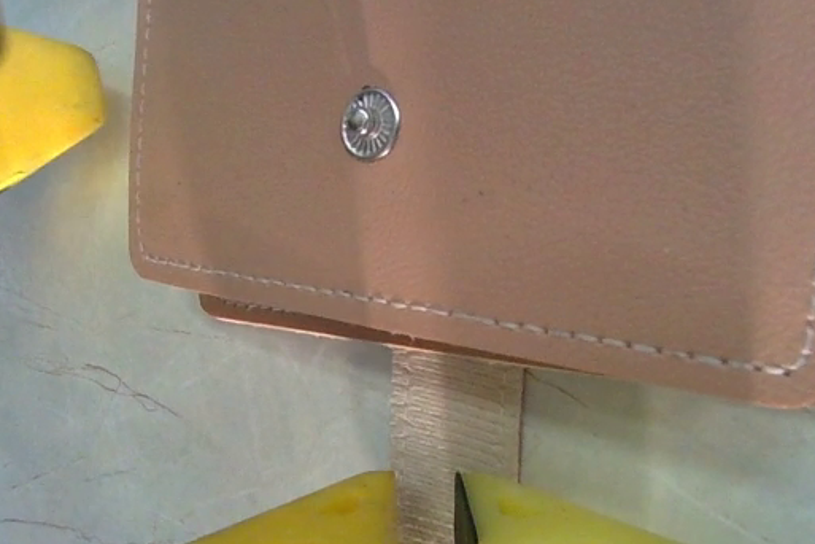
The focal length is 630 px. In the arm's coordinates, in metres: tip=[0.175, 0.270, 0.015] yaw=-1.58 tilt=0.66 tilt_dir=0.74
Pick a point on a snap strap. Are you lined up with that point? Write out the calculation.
Snap strap: at (455, 419)
Going straight down, the gripper lands at: (442, 495)
Error right in the picture: about 0.002 m
Error up in the picture: about 0.012 m
Picture right, in the arm's axes = (cos(yaw), sin(yaw)) = (cos(-1.58), sin(-1.58)) = (-0.009, -1.000)
Picture up, in the arm's axes = (-sin(yaw), cos(yaw)) = (1.000, -0.009)
Move = error right * picture right + error up * picture up = 0.002 * (-0.009, -1.000) + 0.012 * (1.000, -0.009) = (0.012, -0.002) m
Goal = tip + move = (0.175, 0.270) + (0.012, -0.002) = (0.187, 0.268) m
Distance to move = sqrt(0.012^2 + (-0.002)^2) = 0.012 m
Lined up (within 0.02 m)? 0.012 < 0.02, so yes
